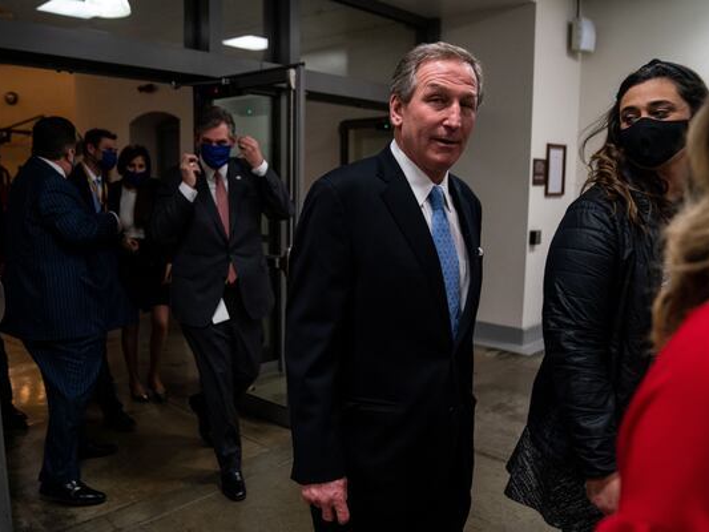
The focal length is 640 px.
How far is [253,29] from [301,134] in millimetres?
1192

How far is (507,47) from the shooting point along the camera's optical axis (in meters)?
4.82

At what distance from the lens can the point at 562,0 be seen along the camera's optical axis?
16.1 feet

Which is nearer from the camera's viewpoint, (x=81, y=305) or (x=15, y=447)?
(x=81, y=305)

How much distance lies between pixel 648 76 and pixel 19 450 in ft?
10.6

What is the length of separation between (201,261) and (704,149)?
232 cm

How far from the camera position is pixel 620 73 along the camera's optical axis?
507 cm

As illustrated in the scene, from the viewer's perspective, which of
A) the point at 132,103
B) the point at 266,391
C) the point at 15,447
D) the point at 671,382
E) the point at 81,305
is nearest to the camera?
the point at 671,382

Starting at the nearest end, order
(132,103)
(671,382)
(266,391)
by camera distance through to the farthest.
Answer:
1. (671,382)
2. (266,391)
3. (132,103)

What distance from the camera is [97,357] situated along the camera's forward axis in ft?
8.85

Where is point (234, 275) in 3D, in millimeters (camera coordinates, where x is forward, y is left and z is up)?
(2789, 524, -44)

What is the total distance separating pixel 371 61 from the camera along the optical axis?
500cm

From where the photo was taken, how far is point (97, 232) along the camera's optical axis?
264 cm

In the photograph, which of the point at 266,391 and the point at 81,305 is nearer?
the point at 81,305

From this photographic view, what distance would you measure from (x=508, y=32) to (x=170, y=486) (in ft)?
12.8

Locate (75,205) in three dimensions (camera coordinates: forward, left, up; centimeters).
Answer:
(259, 114, 25)

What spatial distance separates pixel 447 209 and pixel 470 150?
3682 millimetres

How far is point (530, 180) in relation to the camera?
15.9ft

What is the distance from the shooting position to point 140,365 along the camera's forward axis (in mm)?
4744

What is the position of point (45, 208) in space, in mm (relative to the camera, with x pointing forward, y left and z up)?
(2525, 1227, 230)

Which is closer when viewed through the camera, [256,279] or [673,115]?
[673,115]

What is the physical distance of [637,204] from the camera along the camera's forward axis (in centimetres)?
143

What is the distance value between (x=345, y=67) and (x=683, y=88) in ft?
12.0
